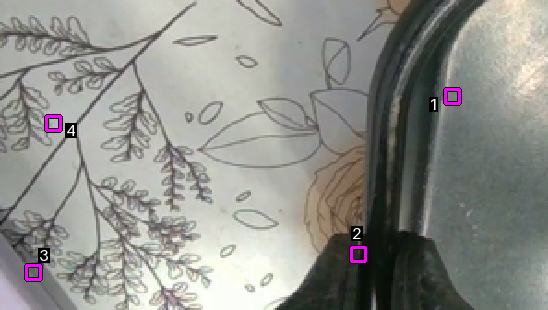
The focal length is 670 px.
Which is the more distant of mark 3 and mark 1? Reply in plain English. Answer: My answer is mark 3.
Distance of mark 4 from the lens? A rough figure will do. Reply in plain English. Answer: That's 15 cm.
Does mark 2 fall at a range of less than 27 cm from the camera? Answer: yes
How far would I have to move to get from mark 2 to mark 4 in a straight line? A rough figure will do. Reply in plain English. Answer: About 7 cm apart.
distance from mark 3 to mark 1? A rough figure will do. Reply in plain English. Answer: It comes to 11 cm.
